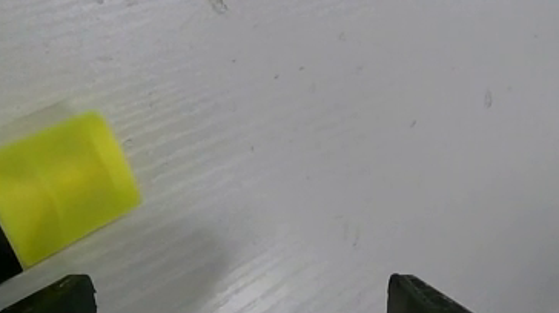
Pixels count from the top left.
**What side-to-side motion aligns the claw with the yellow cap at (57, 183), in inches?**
left: 1.5 inches

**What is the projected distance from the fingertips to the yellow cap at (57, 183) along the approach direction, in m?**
0.009 meters

